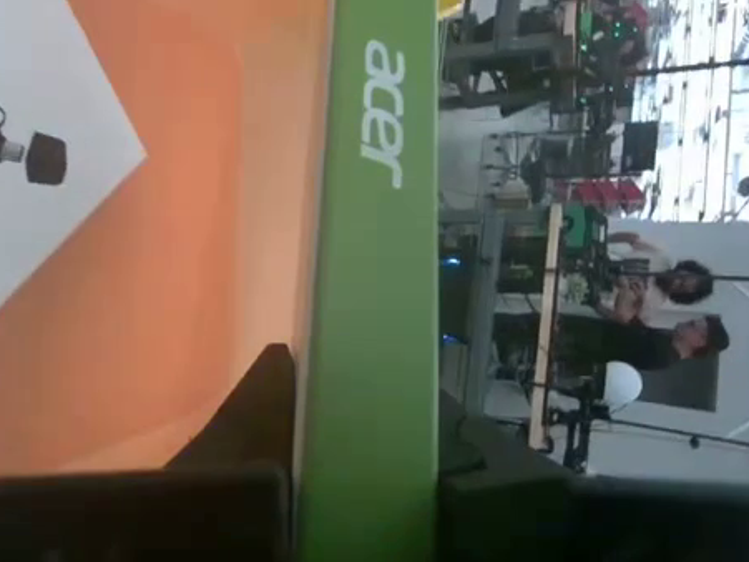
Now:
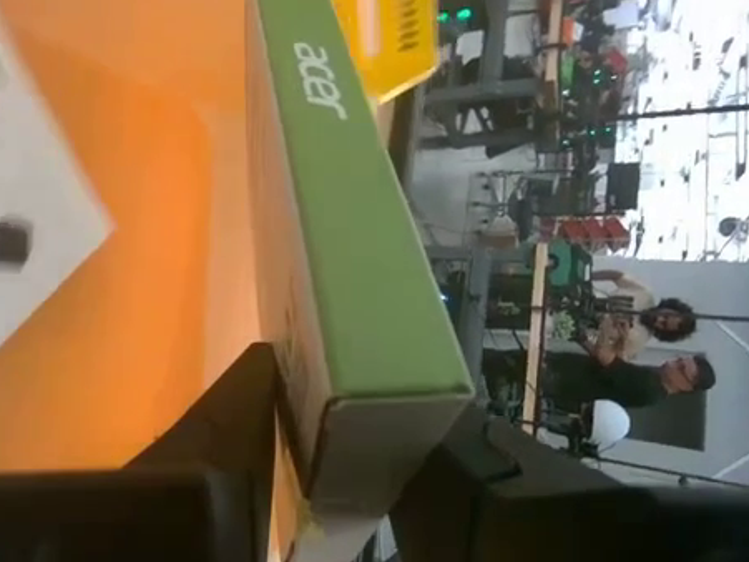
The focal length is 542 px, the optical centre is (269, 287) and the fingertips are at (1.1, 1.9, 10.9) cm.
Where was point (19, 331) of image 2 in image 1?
[52, 261]
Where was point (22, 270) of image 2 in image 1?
[56, 191]
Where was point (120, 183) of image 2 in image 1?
[149, 111]
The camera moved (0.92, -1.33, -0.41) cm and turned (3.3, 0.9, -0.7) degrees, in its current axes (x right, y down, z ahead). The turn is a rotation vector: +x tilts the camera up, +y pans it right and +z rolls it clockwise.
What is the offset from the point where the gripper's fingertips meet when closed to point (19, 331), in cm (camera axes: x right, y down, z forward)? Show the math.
In image 1: (52, 261)
Lens distortion: small
Corrected for the turn = (52, 261) rotated by (-3.3, -0.9, 0.7) degrees = (42, 289)
Disparity in y = 289 - 331 = -42 px
Pixels from centre = 289 - 287 = 2 px
Depth = (focal length × move down - pixels from centre × move ahead) / disparity = (542 × (-1.33) - 2 × (-0.41)) / (-42) = (-720.86 - (-0.82)) / (-42) = -720.04 / (-42) = 17.1 cm
Right of the camera = (x - centre x) × depth / focal length = (19 - 269) × 17.1 / 542 = -7.9 cm
Down from the camera = (y - centre y) × depth / focal length = (331 - 287) × 17.1 / 542 = 1.4 cm
From the fingertips = (right, down, depth) - fingertips = (-7.9, 1.4, 17.1) - (1.1, 1.9, 10.9) = (-9.0, -0.5, 6.2) cm
If I closed now, would that point be between the fingertips? no
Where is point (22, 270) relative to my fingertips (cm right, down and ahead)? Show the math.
In image 1: (56, 191)
Lens distortion: small
Corrected for the turn = (56, 191) rotated by (-3.3, -0.9, 0.7) degrees = (49, 220)
Disparity in y = 220 - 270 = -50 px
Pixels from centre = 220 - 287 = -67 px
Depth = (focal length × move down - pixels from centre × move ahead) / disparity = (542 × (-1.33) - (-67) × (-0.41)) / (-50) = (-720.86 - 27.47) / (-50) = -748.33 / (-50) = 15.0 cm
Right of the camera = (x - centre x) × depth / focal length = (22 - 269) × 15.0 / 542 = -6.8 cm
Down from the camera = (y - centre y) × depth / focal length = (270 - 287) × 15.0 / 542 = -0.5 cm
From the fingertips = (right, down, depth) - fingertips = (-6.8, -0.5, 15.0) - (1.1, 1.9, 10.9) = (-7.9, -2.4, 4.1) cm
If I closed now, would that point be between the fingertips? no
